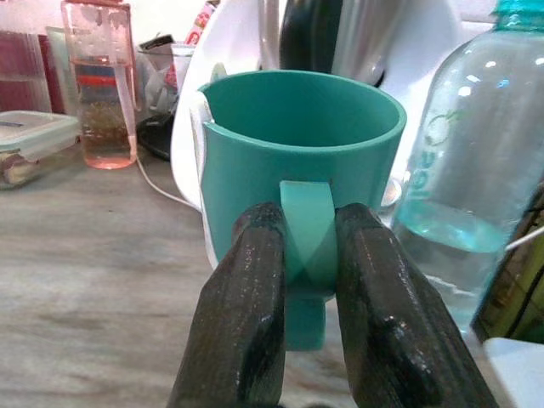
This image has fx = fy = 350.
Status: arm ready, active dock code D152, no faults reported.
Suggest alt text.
Robot gripper grasping a green mug's handle

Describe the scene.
Two black gripper fingers hold a green mug by its handle over a greyish wood-look table. A clear bottle with a teal tint stands on the right, and a pinkish transparent bottle and a clear container are on the left. Behind the mug are a large white object and some dark and silvery items.

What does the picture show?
A black two-fingered gripper is closed around the handle of a green mug on a cluttered table.

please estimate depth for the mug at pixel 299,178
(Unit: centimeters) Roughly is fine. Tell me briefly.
Estimated at 10cm.

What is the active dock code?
D152

